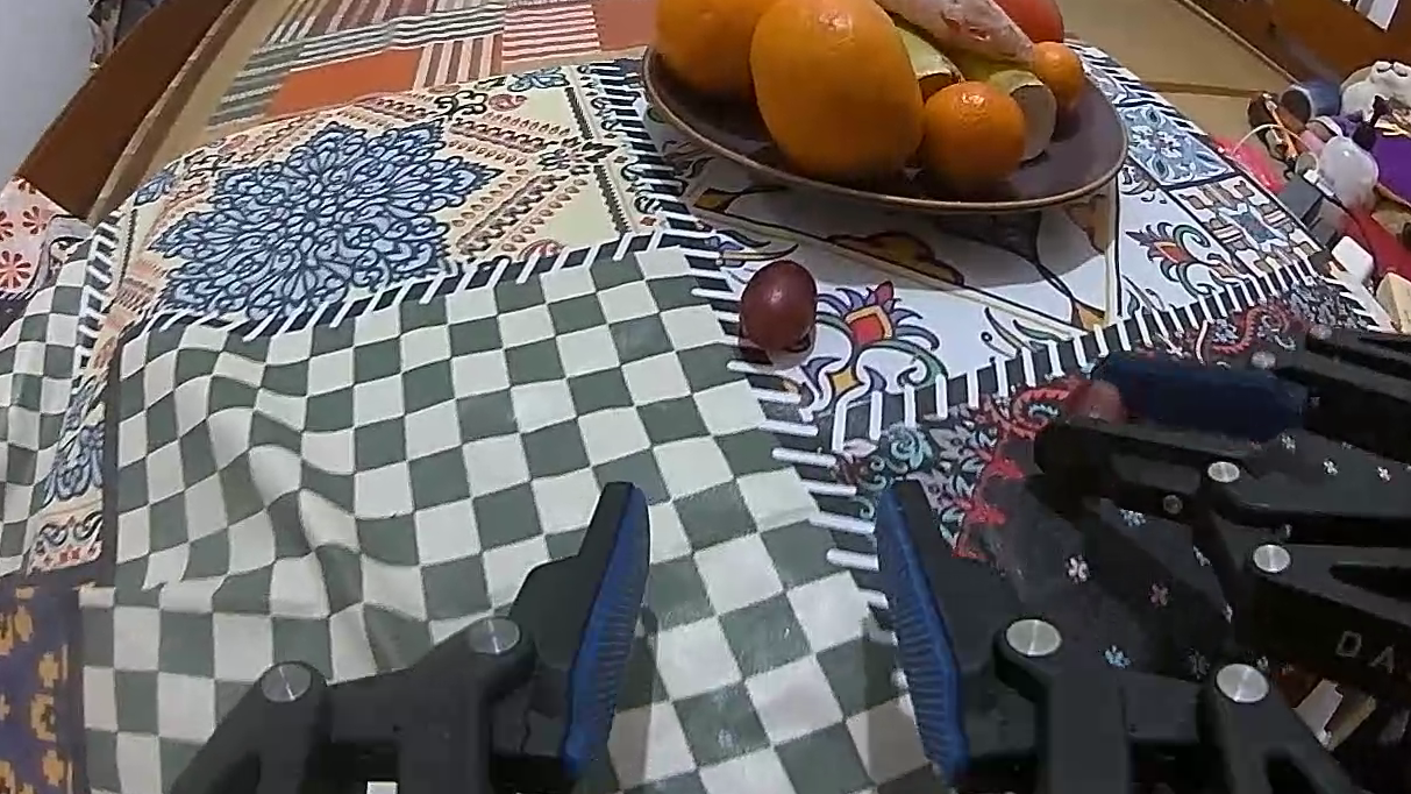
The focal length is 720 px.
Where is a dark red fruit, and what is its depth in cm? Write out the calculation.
Pixel: (778, 300)
Edge pixels: (777, 260), (777, 359)
Apparent span = 359 - 260 = 99 px
Real span ≈ 2.7 cm
Depth = focal length · real span / apparent span = 720 · 2.7 / 99 = 19.6 cm
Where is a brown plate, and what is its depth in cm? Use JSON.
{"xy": [1092, 147], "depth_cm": 25.7}
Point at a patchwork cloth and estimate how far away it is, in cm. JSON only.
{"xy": [360, 222], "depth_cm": 22.2}
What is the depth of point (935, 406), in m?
0.181
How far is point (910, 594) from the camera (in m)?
0.092
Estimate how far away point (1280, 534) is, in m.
0.103
